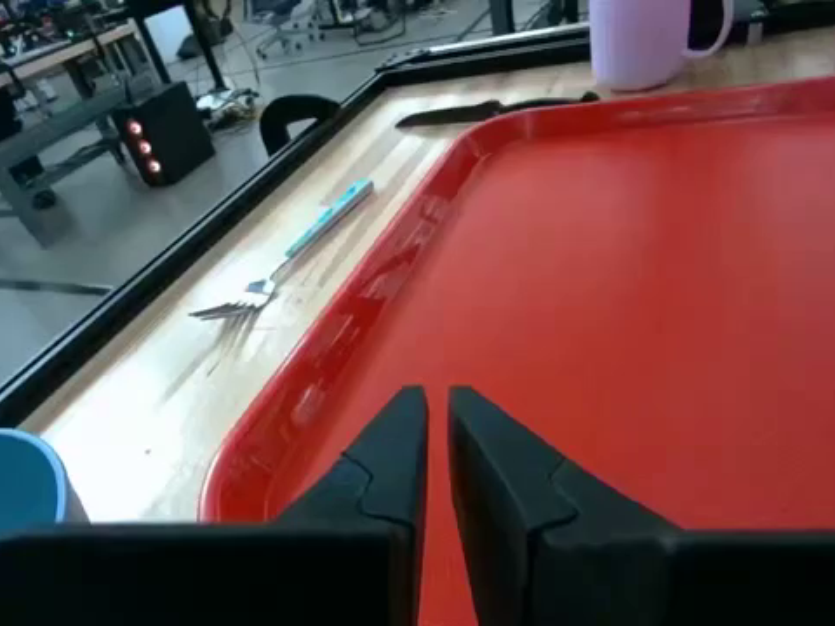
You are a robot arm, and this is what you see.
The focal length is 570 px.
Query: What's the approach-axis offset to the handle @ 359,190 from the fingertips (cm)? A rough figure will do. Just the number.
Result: 39
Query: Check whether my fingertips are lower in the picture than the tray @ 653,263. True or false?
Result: true
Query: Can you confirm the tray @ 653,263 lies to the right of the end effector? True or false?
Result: true
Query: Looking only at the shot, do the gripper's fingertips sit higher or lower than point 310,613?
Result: higher
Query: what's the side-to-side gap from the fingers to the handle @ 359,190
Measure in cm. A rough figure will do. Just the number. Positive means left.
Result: 4
